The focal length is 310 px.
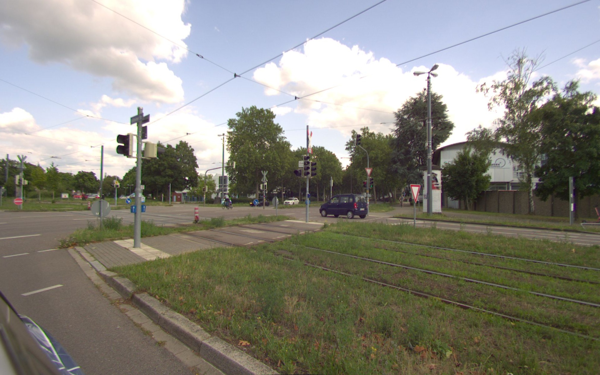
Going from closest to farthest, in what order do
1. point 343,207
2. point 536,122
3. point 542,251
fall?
1. point 542,251
2. point 343,207
3. point 536,122

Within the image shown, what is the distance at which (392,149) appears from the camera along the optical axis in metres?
53.8

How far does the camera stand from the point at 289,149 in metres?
64.6

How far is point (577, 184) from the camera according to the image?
65.7ft

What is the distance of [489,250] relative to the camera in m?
8.53

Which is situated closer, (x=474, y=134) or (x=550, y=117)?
(x=550, y=117)

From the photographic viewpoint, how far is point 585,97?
2254 cm

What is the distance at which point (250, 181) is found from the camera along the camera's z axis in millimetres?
59366

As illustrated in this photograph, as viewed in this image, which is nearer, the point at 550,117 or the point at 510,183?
the point at 550,117

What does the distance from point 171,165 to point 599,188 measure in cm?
6089

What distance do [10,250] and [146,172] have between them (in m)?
57.7

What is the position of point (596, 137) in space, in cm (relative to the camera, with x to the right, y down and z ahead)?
(1902, -298, 1970)

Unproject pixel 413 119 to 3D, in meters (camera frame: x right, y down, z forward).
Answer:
(18.28, -10.08, 48.17)

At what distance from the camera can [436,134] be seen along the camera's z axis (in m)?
46.0

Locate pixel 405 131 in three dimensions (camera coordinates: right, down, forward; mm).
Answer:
(17044, -8287, 48210)

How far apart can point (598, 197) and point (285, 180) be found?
54.8 m

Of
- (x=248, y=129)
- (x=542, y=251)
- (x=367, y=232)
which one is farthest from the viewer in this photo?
(x=248, y=129)

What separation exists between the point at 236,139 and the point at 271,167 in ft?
27.8

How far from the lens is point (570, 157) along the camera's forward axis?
20559mm

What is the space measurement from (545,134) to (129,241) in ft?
97.3

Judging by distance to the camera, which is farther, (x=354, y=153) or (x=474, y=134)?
(x=354, y=153)

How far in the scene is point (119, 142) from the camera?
316 inches

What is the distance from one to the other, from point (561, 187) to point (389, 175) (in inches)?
1609
